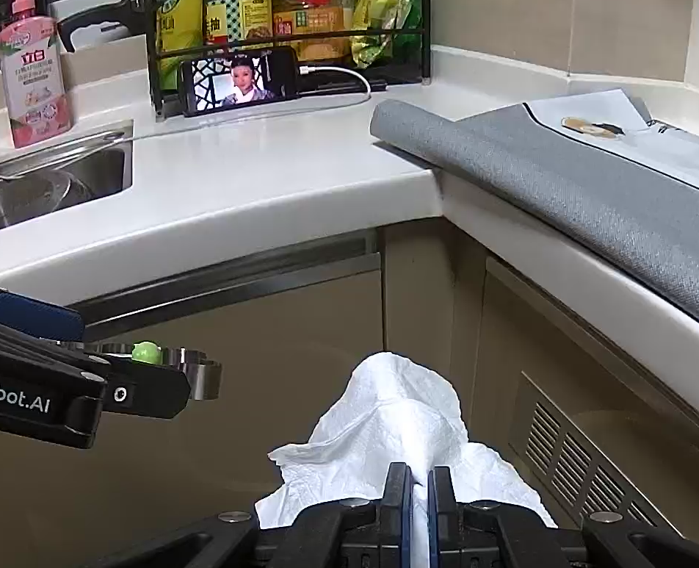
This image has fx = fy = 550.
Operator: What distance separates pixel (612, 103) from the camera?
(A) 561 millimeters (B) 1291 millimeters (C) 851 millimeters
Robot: A
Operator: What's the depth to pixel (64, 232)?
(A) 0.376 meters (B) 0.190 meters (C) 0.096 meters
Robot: A
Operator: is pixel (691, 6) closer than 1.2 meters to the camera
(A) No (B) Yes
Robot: B
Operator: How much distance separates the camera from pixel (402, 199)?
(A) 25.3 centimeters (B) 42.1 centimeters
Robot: B
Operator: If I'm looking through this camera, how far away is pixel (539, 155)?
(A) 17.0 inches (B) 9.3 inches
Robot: A
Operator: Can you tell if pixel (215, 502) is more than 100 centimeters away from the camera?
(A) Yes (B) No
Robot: B
